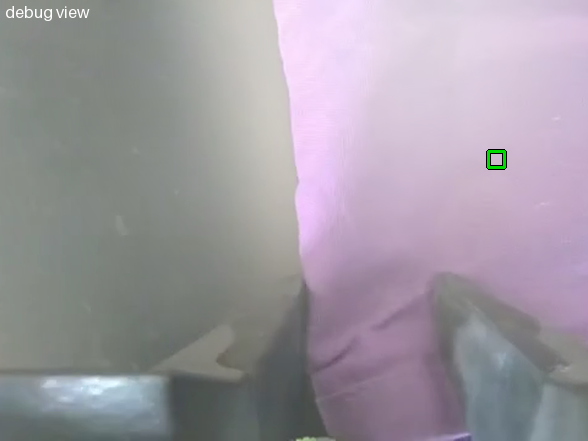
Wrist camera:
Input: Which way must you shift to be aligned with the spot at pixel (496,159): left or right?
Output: right
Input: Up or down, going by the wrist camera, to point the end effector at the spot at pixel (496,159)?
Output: up
